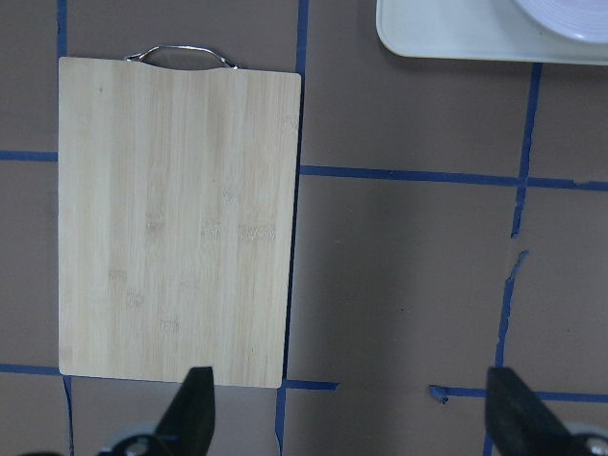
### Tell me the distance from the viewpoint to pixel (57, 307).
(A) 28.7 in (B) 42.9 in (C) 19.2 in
(C) 19.2 in

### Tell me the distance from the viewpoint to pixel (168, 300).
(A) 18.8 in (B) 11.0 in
(A) 18.8 in

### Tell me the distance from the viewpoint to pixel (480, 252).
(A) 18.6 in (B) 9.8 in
(A) 18.6 in

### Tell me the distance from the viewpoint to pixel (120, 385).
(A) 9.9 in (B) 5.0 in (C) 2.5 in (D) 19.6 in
(D) 19.6 in

